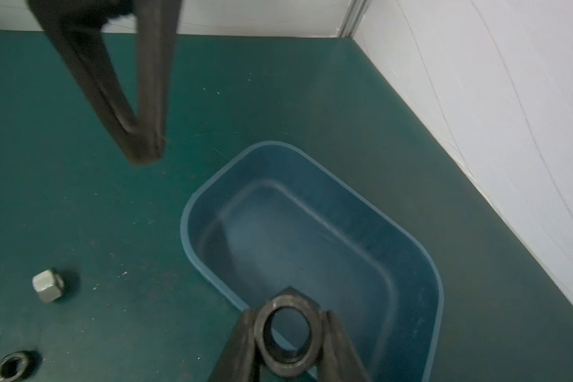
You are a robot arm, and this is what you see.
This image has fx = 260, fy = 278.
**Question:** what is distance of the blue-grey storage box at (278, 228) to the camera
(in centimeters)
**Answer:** 32.2 cm.

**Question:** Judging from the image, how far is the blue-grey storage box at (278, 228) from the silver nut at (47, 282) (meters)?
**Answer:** 0.224 m.

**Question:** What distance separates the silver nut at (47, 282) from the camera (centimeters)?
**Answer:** 22.3 cm.

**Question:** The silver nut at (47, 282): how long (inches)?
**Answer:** 1.0 in.

